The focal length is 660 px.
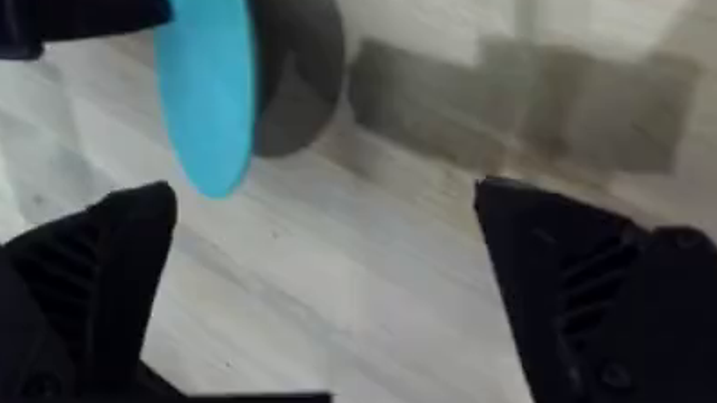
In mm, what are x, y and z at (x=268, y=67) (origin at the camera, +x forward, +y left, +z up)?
(291, 41, 60)

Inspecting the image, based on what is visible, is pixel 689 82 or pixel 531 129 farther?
pixel 531 129

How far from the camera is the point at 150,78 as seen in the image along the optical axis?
1.103ft

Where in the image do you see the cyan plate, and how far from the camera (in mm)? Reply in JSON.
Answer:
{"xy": [208, 60], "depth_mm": 278}

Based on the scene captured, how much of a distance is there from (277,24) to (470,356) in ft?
0.559

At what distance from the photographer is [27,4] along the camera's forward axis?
250mm

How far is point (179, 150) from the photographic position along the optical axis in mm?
310

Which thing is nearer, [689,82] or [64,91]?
[689,82]

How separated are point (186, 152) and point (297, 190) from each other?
5.5cm

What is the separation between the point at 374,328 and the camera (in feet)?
1.090

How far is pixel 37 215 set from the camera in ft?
1.550

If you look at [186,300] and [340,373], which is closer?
[340,373]

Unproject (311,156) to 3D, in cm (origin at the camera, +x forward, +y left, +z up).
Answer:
(30.2, 2.2, 2.1)

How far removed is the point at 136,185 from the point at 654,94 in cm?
28.5

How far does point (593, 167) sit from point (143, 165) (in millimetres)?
249

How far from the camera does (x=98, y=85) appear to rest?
364mm

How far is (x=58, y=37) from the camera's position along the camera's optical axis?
10.46 inches

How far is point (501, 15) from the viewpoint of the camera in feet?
0.741
